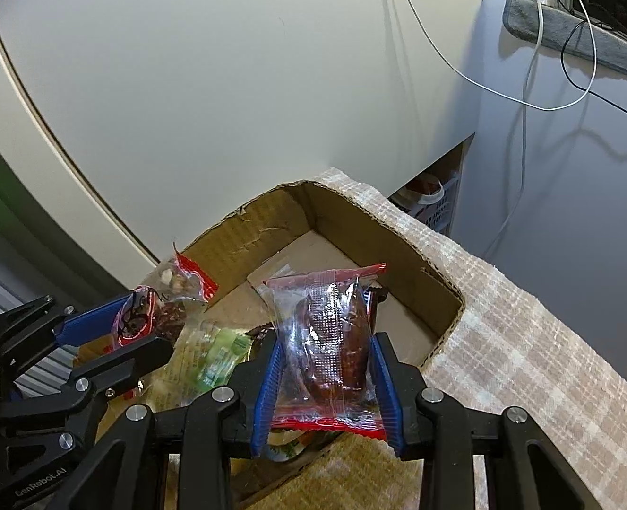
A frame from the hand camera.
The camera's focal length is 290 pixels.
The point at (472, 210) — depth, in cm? I'd estimate 69.5 cm.
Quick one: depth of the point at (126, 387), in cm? It's about 9.9 cm away.
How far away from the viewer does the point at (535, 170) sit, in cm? About 45.8 cm.
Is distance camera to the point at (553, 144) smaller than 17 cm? No.
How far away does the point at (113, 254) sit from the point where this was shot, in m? Somewhere near 0.224 m.
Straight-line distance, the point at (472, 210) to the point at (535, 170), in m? About 0.246 m, straight-line.
